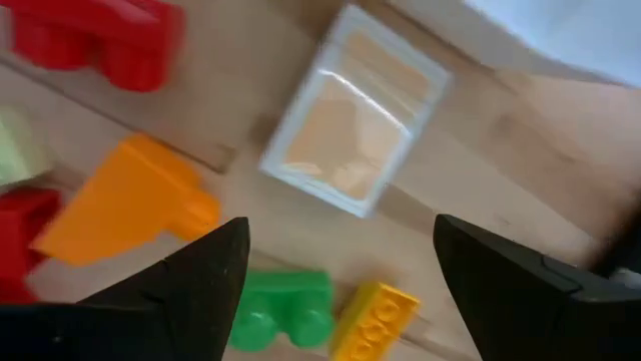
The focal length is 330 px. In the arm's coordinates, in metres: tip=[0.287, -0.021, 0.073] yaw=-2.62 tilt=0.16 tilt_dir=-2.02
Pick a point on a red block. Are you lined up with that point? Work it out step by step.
Red block: at (121, 31)
Spot straight below the gripper: (321, 179)
Offset right in the picture ≈ -0.082 m
Offset up in the picture ≈ 0.069 m
Picture right, in the arm's axes = (cos(yaw), sin(yaw)) = (cos(-2.62), sin(-2.62)) = (-0.867, -0.498)
Picture up, in the arm's axes = (-sin(yaw), cos(yaw)) = (0.498, -0.867)
Move = offset right × picture right + offset up × picture up = -0.082 × (-0.867, -0.498) + 0.069 × (0.498, -0.867) = (0.105, -0.019) m
Goal = tip + move = (0.287, -0.021) + (0.105, -0.019) = (0.392, -0.040) m
Distance to move = √(0.105² + (-0.019)²) = 0.107 m
Lined up (within 0.02 m)? 0.107 ≥ 0.02, so no
